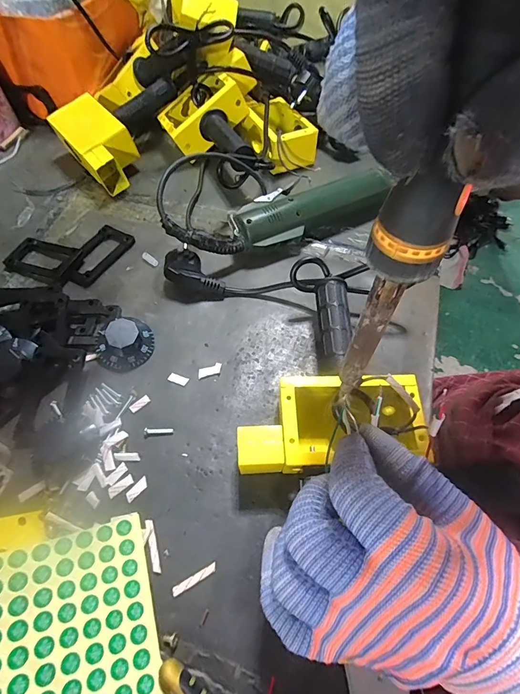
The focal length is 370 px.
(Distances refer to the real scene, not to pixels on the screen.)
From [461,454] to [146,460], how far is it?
261 millimetres

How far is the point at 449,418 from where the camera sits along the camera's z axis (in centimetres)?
35.5

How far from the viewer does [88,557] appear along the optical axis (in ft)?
0.772

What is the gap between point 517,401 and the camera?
34.3 cm

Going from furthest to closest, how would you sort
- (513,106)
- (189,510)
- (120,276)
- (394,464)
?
1. (120,276)
2. (189,510)
3. (394,464)
4. (513,106)

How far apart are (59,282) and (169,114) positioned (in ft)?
0.905

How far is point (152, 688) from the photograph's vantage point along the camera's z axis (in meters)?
0.212

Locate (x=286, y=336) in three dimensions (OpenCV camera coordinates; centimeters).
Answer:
(2.4, -0.9, 34.3)

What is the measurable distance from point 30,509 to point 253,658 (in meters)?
0.177

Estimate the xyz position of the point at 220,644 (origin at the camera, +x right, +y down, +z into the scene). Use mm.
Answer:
(-24, 181, 227)

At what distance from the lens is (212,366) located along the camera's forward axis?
32.5cm

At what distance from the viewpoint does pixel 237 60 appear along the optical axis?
44.7 cm

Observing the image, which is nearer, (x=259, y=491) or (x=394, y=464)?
(x=394, y=464)

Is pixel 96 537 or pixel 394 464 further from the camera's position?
pixel 96 537

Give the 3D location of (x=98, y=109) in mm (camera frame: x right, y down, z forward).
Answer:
(-195, -287, 451)

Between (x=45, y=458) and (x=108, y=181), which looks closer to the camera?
(x=45, y=458)

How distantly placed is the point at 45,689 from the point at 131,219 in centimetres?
40.2

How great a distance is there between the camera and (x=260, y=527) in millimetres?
259

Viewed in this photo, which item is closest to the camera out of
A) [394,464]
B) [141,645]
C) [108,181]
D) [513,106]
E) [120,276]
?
[513,106]

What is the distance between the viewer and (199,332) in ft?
1.138

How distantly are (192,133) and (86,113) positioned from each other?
0.129 metres

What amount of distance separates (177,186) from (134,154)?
0.211ft

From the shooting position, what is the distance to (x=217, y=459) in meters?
0.286
